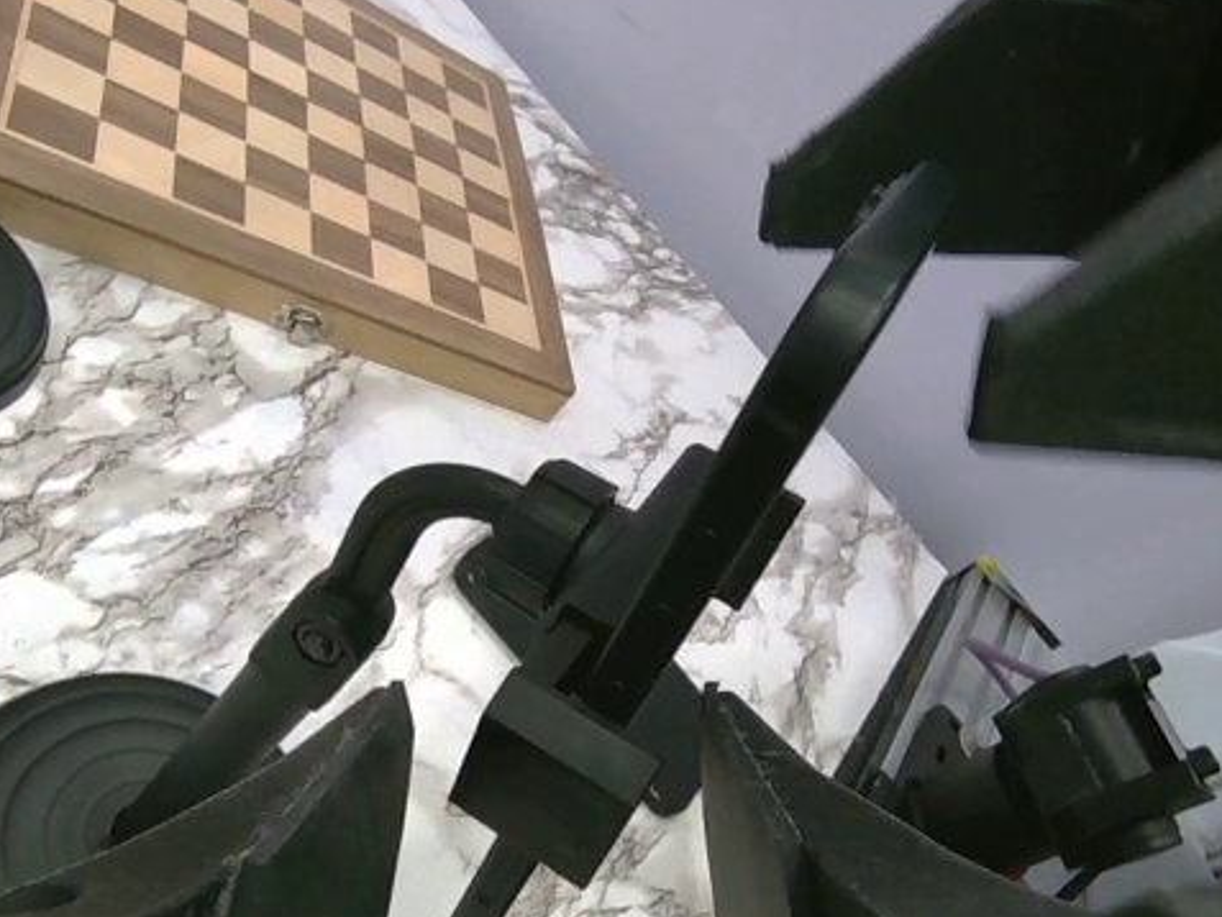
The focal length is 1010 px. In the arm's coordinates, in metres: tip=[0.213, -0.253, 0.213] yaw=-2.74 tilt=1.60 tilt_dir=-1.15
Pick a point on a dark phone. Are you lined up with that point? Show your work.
Dark phone: pixel (839, 344)
Spot straight below the gripper: (553, 717)
Gap right in the image: about -0.002 m
Gap up in the image: about 0.018 m
Image right, in the arm's axes = (cos(yaw), sin(yaw)) = (cos(-2.74), sin(-2.74)) = (-0.920, -0.391)
Image up, in the arm's axes = (-sin(yaw), cos(yaw)) = (0.391, -0.920)
Move = gap right * image right + gap up * image up = -0.002 * (-0.920, -0.391) + 0.018 * (0.391, -0.920) = (0.009, -0.016) m
Target = tip + move = (0.213, -0.253) + (0.009, -0.016) = (0.222, -0.269) m
Length of the move = sqrt(0.009^2 + (-0.016)^2) = 0.018 m
Lined up (within 0.02 m)? 0.018 < 0.02, so yes
